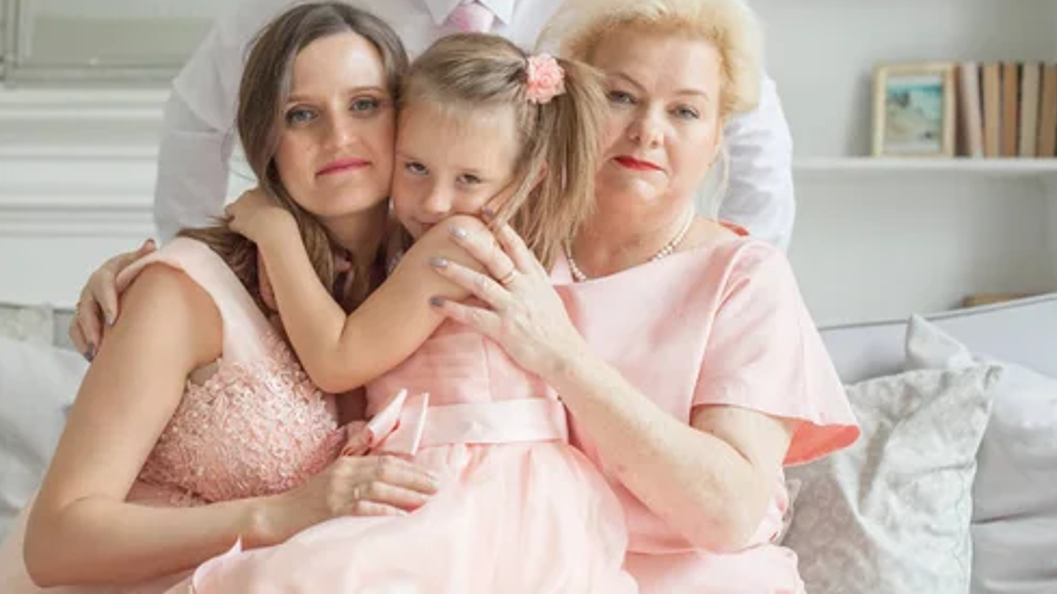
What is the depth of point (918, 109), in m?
4.215
